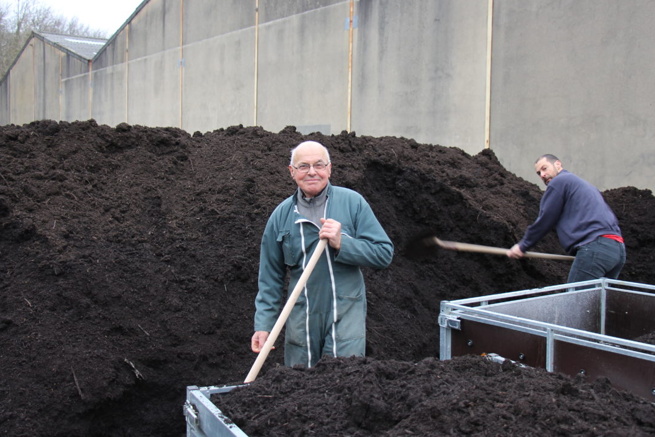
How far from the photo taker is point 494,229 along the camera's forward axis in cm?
665

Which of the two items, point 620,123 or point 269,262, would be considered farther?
point 620,123

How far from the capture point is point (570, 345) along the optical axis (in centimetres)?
286

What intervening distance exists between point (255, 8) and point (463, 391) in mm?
15812

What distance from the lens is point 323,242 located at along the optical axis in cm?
292

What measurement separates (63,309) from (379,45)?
942cm

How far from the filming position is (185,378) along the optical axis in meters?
4.42

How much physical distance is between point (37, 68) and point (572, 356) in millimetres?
31898

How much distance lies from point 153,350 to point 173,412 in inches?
18.9

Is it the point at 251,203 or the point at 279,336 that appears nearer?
the point at 279,336

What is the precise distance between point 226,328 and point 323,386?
8.50 ft

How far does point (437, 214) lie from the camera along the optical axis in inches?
262

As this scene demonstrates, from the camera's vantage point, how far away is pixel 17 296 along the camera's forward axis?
4.29 m

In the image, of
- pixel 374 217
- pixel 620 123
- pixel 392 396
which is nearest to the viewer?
pixel 392 396

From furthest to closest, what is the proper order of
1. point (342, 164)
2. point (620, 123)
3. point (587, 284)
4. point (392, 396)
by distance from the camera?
1. point (620, 123)
2. point (342, 164)
3. point (587, 284)
4. point (392, 396)

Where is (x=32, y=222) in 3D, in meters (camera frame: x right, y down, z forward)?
(-2.31, 0.03, 4.72)

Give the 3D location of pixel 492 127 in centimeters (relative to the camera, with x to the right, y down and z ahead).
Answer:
(275, -152, 1011)

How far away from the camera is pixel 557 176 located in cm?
531

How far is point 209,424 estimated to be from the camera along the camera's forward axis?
2.03 m

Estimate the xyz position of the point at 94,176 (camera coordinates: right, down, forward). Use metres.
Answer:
(-2.19, -0.39, 5.66)

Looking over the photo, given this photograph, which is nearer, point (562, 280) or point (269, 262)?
point (269, 262)

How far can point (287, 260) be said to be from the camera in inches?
128

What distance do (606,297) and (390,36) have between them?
8654 mm
